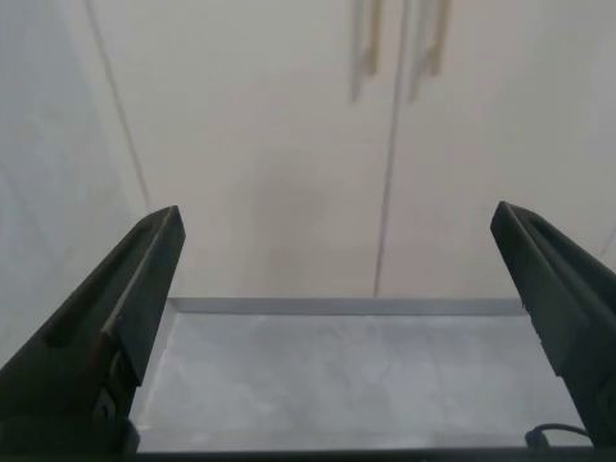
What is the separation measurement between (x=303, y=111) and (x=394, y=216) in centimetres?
24.5

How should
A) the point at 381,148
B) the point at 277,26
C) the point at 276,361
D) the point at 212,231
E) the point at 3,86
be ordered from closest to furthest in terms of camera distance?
the point at 3,86, the point at 277,26, the point at 381,148, the point at 212,231, the point at 276,361

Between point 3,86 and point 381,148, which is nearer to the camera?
point 3,86

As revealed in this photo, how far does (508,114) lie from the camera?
609 mm

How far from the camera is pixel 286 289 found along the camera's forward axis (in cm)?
83.8

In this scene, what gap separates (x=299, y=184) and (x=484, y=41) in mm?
332

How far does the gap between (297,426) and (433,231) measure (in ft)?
1.41

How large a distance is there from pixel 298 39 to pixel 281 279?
17.37 inches

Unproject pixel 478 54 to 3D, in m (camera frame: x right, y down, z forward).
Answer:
(0.228, -0.237, 0.560)

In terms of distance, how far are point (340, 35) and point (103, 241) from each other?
18.19 inches

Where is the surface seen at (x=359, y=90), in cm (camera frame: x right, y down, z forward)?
(7.3, -19.8, 59.3)

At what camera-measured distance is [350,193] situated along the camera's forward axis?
69.9 cm

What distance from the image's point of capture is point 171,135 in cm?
64.1

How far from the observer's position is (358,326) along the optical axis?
3.029ft

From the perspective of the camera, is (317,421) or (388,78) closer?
(388,78)

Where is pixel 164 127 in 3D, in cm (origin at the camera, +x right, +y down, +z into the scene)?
(-21.7, -15.6, 63.3)

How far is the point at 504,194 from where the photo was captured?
0.69 metres

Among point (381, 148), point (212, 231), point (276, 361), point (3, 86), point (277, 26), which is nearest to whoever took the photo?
point (3, 86)

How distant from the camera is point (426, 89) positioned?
1.935ft

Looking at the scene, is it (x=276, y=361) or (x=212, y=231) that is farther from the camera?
(x=276, y=361)

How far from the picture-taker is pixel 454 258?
0.78 metres

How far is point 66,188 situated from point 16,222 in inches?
3.70

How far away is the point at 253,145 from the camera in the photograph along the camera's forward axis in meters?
0.65
